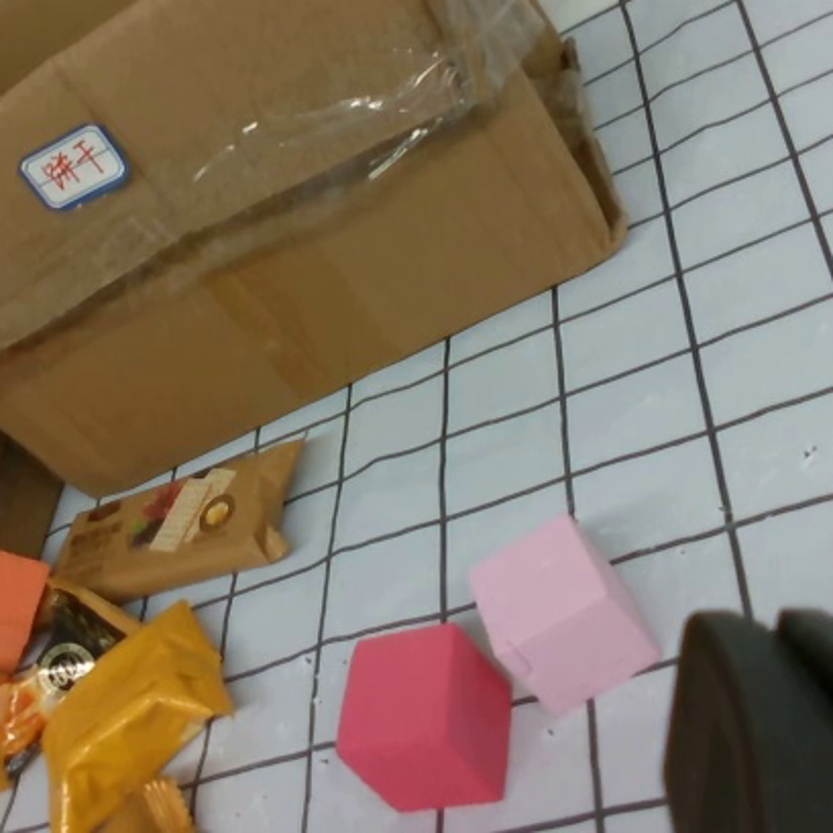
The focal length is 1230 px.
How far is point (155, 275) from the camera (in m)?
0.49
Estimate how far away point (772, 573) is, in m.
0.35
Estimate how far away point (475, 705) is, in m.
0.35
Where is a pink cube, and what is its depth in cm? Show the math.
Pixel: (559, 607)
Opposite edges: (513, 542), (602, 691)
Apparent span = sqrt((602 - 513)^2 + (691 - 542)^2) = 174 px
Physical span ≈ 4.8 cm
Distance = focal length * physical span / apparent span = 1230 * 4.8 / 174 = 33.9 cm
